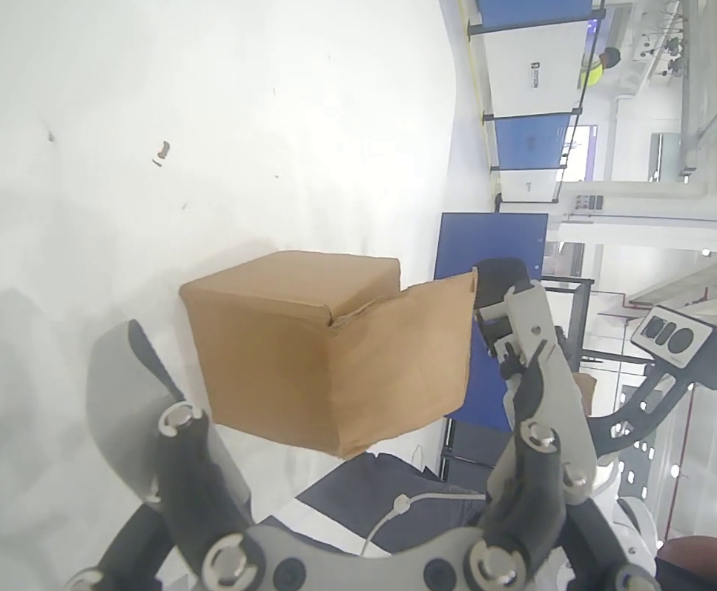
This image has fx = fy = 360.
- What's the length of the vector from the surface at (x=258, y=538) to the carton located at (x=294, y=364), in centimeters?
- Close to 8.8 centimeters.
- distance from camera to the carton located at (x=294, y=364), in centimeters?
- Its depth is about 14.6 centimeters.
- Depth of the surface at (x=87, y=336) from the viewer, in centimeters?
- 13.1 centimeters from the camera.
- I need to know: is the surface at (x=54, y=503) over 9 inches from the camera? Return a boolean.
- False
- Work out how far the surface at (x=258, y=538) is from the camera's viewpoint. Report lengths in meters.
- The surface at (x=258, y=538) sits about 0.060 meters away.
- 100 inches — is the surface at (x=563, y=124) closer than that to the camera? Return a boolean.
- False
